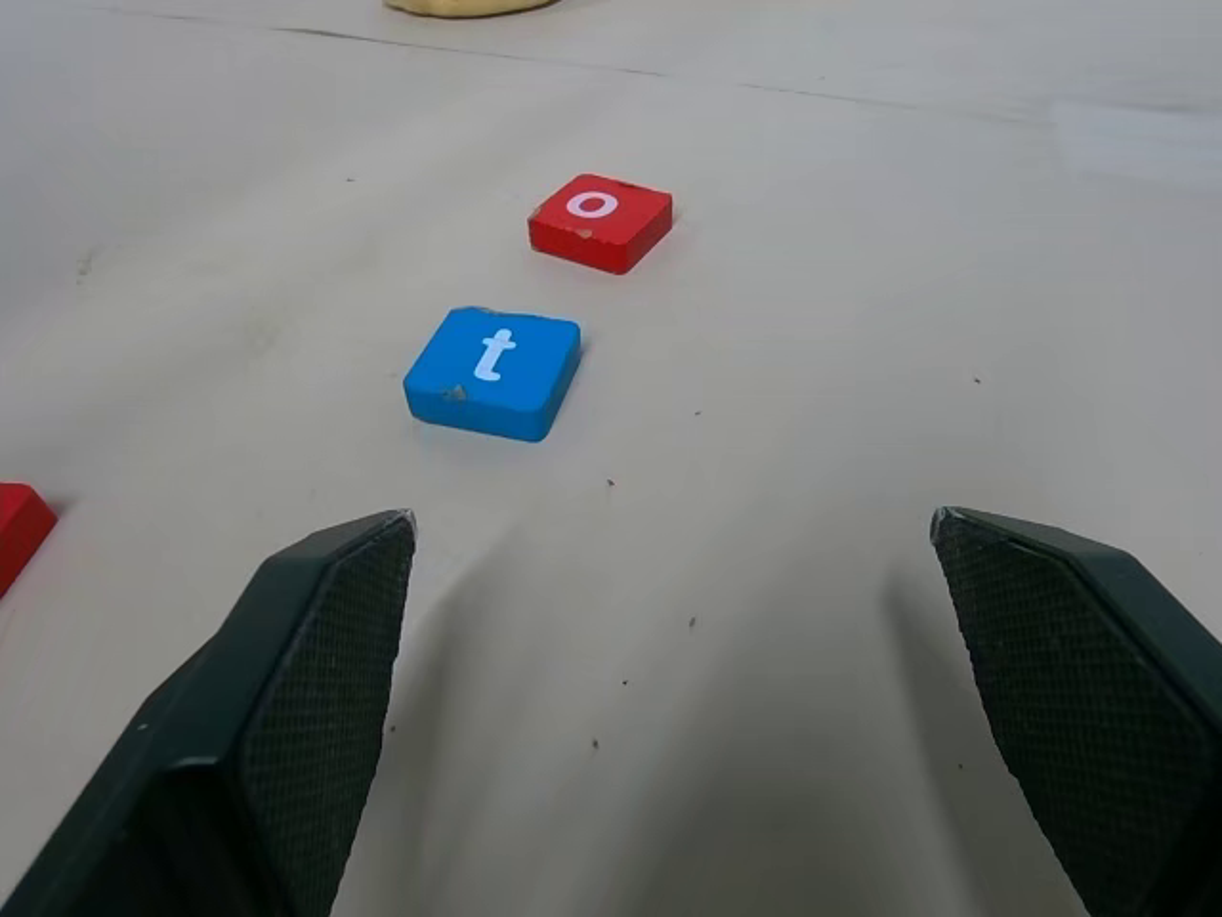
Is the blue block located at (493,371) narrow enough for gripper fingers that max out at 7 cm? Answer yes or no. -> Yes
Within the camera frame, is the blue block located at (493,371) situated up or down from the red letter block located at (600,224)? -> Down
